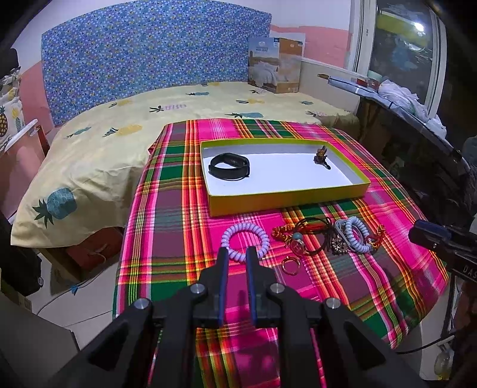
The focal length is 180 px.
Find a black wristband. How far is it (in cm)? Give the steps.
Location: (241, 164)
Endpoints: (208, 166), (249, 166)
Size in pixels = 249 - 208 = 41 px
Real size: about 6.3 cm
Depth = focal length * real size / size in pixels = 180 * 6.3 / 41 = 27.7 cm
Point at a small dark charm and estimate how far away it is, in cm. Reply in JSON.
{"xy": [320, 158], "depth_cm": 33.3}
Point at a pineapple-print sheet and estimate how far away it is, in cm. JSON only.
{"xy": [82, 190], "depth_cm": 37.7}
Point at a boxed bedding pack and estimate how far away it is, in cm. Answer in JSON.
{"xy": [274, 58], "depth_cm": 109.9}
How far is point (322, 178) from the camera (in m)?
0.308
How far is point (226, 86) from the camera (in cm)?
126.9
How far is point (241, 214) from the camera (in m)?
0.234
